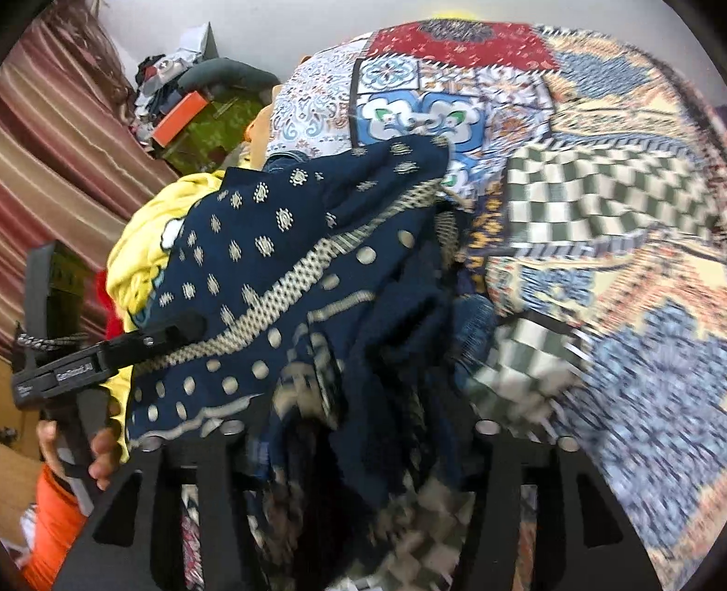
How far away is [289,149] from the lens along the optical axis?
0.264m

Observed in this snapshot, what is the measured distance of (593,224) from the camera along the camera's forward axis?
0.122 meters

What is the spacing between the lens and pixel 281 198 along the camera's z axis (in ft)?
0.506

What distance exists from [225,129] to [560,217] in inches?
52.36

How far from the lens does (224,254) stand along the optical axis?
162 mm

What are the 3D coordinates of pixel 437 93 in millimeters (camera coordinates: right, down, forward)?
(74, -200, 226)

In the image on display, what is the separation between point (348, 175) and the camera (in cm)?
15.3

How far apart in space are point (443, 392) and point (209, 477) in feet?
0.253

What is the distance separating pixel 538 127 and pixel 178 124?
1.291 metres

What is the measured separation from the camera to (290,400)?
0.285 ft

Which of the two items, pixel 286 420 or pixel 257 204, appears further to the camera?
pixel 257 204

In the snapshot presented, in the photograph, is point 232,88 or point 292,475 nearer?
point 292,475

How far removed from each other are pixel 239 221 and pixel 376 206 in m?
0.082

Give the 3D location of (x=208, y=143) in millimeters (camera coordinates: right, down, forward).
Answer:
(-685, -689, 1018)

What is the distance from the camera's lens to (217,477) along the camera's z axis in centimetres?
5.5

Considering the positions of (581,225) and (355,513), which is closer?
(355,513)

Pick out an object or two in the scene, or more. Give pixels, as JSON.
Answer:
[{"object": "patchwork bedspread", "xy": [597, 190]}]

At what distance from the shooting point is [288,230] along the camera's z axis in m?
0.154
